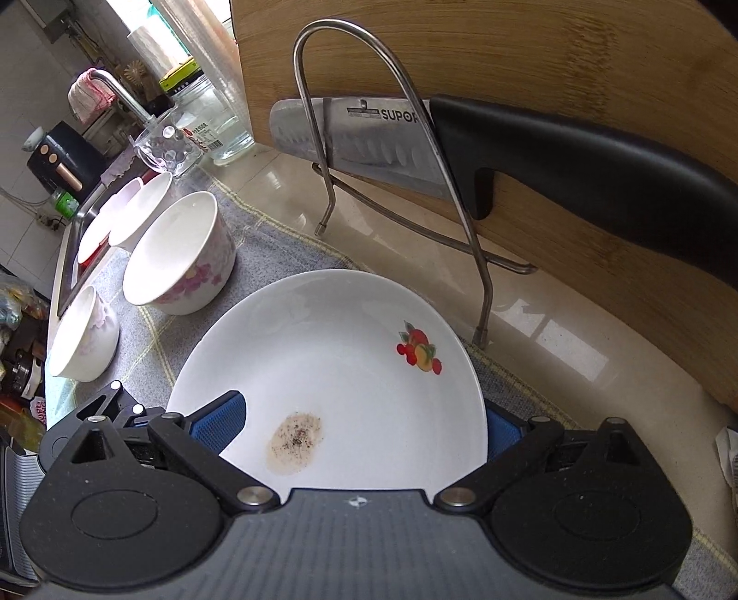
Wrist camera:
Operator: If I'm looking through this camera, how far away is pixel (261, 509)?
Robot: 5.4cm
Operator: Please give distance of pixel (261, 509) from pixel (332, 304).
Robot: 14.2cm
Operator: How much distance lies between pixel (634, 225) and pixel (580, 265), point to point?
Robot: 3.8cm
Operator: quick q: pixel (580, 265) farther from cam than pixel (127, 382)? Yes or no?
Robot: no
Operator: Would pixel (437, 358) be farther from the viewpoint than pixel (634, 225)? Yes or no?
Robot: yes
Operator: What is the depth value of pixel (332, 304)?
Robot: 19.0cm
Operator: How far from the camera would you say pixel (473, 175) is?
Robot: 10.9cm
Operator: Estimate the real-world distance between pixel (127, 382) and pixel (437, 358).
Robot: 28.2cm
